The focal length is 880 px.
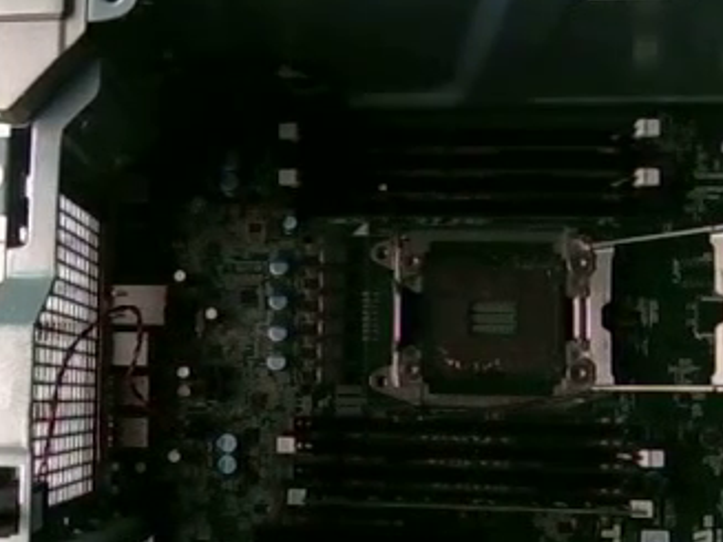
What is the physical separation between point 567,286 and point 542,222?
1.16 inches

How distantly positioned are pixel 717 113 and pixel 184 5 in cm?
24.0

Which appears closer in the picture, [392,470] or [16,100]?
[16,100]

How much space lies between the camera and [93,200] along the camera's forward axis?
1.106 ft

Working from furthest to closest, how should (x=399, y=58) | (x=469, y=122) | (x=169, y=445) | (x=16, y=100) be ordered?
(x=469, y=122) > (x=169, y=445) > (x=399, y=58) > (x=16, y=100)

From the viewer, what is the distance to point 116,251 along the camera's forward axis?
14.50 inches

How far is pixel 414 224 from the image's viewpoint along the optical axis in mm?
392

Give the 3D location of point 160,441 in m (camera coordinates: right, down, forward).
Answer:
(-0.087, 0.074, 0.371)

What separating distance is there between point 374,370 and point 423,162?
0.304ft

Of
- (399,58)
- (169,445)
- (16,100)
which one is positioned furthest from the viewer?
(169,445)

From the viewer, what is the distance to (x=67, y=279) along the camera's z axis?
310mm

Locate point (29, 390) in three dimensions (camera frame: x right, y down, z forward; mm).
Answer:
(-92, 33, 232)

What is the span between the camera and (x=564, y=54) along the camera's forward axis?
34.6 cm

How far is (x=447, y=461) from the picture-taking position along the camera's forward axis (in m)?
0.376

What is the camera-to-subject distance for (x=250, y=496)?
1.228 feet

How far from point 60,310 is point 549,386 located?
0.205 meters

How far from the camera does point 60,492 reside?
301 millimetres

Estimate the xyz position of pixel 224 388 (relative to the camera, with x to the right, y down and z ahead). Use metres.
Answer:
(-0.060, 0.051, 0.378)

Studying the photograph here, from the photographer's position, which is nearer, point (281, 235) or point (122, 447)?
point (122, 447)

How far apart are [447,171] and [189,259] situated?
0.119m

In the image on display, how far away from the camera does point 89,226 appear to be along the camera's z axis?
1.112ft

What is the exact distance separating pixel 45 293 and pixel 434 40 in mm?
169
